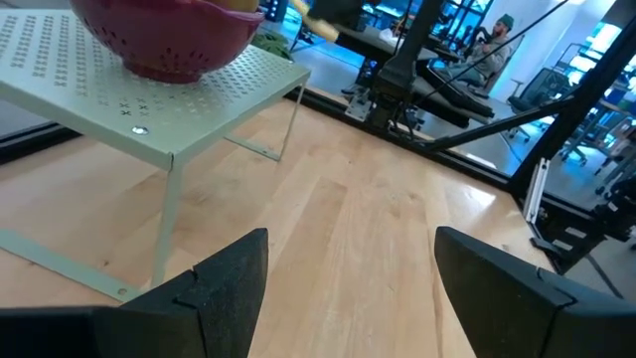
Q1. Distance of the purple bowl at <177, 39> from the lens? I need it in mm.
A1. I'd say 217 millimeters.

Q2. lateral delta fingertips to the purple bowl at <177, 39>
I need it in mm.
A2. Should be 108 millimeters left.

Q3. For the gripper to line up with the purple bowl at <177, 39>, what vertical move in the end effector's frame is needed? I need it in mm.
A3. 72 millimeters up in the tool frame.

